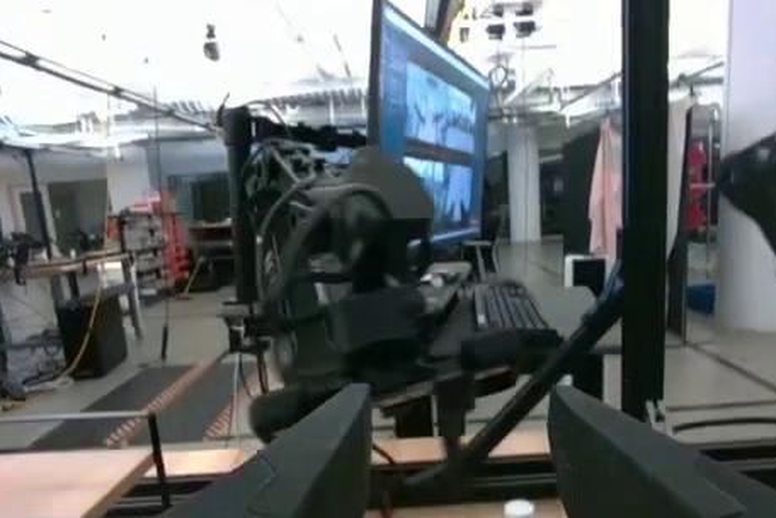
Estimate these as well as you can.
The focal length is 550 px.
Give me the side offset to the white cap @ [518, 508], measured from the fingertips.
3.3 in right
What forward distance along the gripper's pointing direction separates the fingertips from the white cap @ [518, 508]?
12.2 in
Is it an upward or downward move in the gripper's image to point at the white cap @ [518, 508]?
down
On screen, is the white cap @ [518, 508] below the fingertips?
yes
